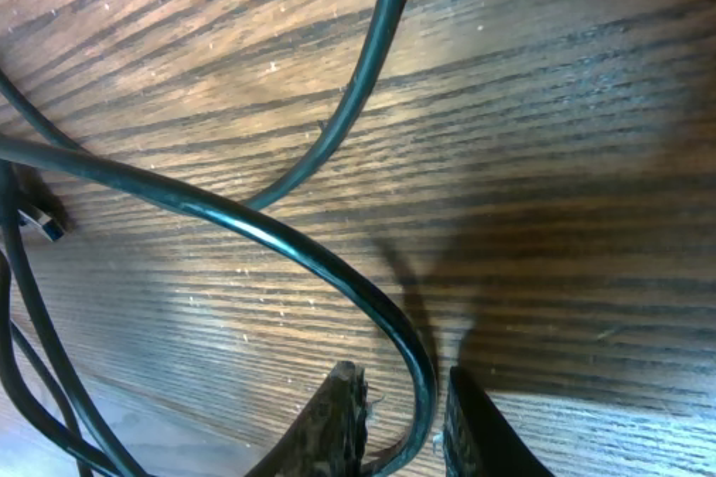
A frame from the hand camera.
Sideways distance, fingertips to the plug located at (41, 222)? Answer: 12.6 centimetres left
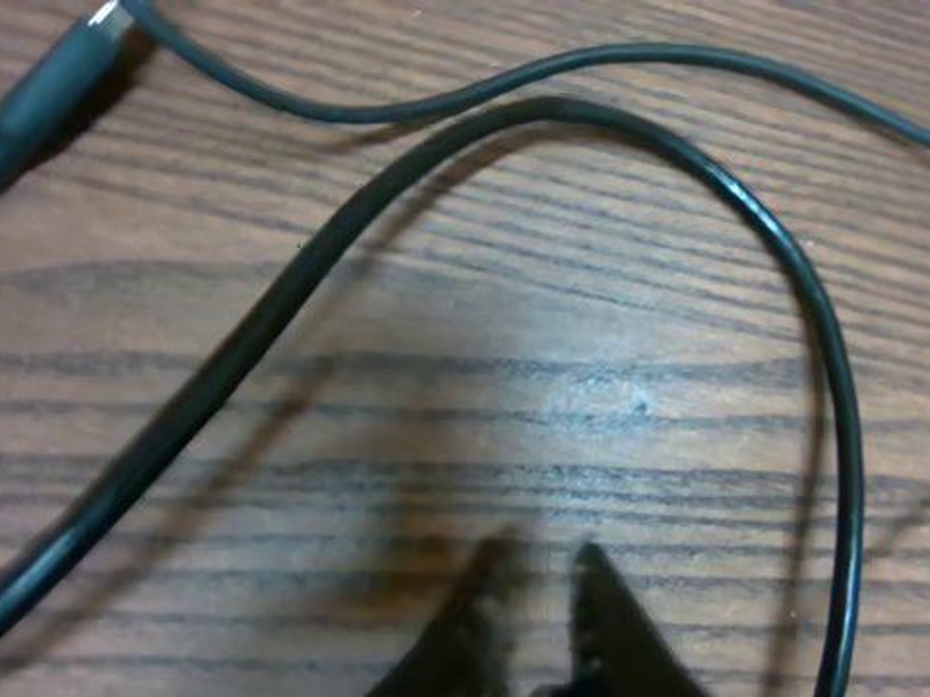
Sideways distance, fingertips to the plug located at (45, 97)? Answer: 9.3 centimetres left
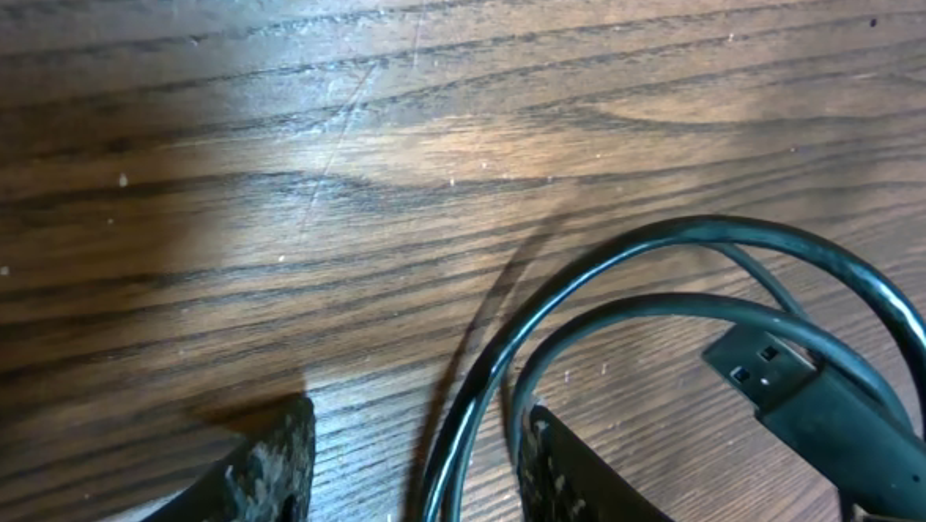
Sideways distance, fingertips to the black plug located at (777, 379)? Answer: 8.9 centimetres right
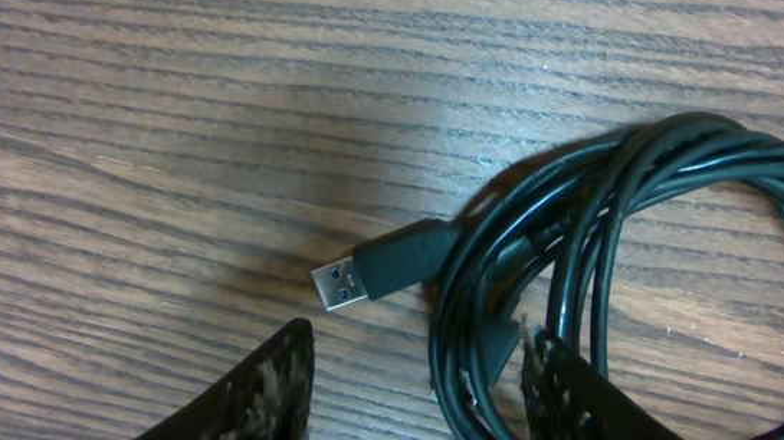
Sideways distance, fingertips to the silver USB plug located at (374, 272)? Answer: 1.2 centimetres left
